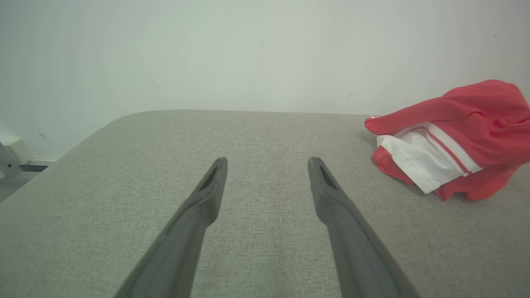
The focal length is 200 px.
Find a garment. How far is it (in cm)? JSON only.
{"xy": [453, 140], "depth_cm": 21.8}
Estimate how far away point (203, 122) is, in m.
0.39
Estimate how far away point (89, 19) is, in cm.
50.3
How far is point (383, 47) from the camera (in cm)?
54.9
